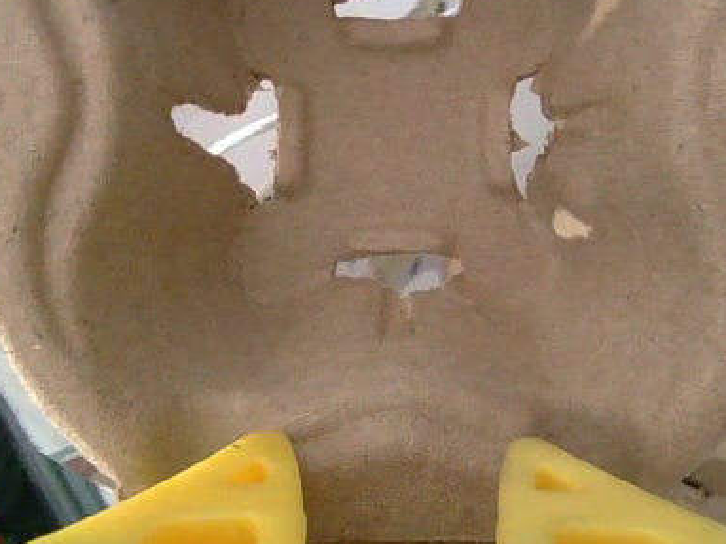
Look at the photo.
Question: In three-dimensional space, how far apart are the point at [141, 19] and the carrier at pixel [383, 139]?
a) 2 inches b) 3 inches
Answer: a

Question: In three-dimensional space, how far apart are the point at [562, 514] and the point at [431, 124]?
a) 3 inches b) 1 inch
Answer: a

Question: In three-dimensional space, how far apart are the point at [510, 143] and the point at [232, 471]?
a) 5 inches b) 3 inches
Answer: b

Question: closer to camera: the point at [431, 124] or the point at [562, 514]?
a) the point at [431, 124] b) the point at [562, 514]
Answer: b

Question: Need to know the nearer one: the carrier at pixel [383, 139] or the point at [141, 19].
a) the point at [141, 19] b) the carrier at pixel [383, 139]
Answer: a

